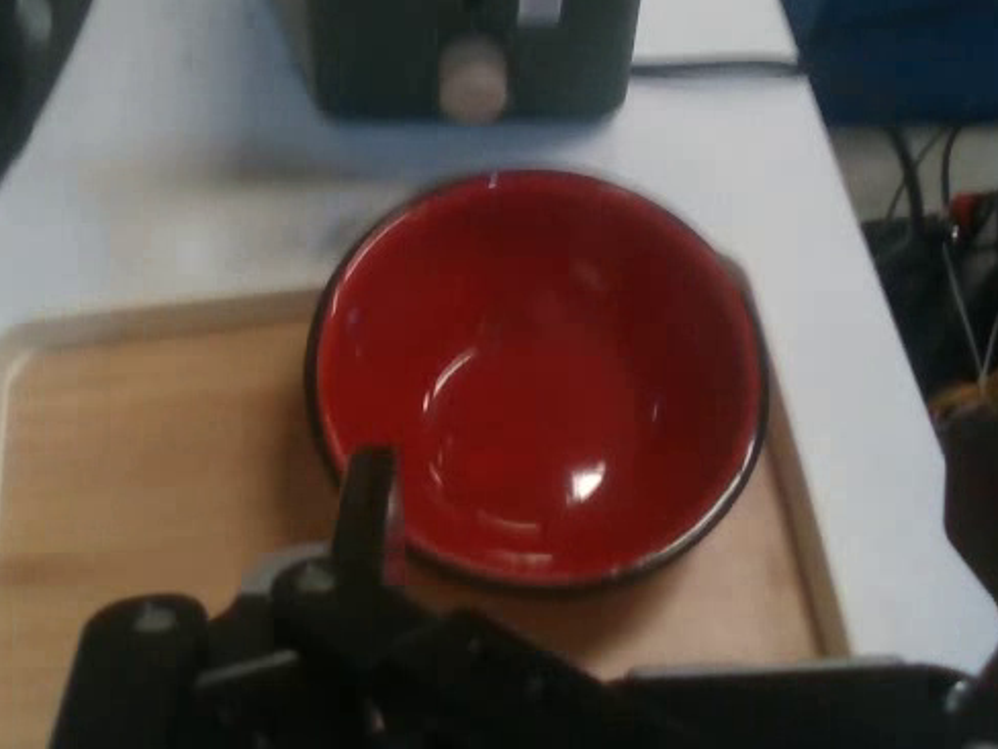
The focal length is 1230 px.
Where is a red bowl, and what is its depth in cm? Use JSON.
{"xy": [530, 330], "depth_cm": 47.5}
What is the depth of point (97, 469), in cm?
46.0
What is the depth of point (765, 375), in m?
0.420
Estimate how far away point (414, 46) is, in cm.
49.2
